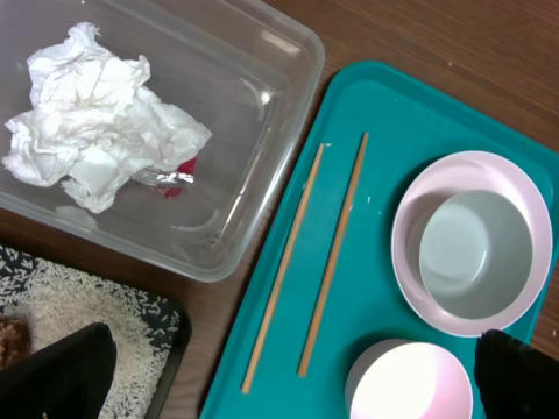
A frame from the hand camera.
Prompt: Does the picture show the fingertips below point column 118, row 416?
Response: no

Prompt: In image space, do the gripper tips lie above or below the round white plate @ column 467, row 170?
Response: below

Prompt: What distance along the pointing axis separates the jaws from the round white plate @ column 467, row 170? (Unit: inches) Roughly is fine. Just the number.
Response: 12

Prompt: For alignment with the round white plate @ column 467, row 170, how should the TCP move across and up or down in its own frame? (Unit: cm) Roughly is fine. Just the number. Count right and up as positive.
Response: [18, -6]

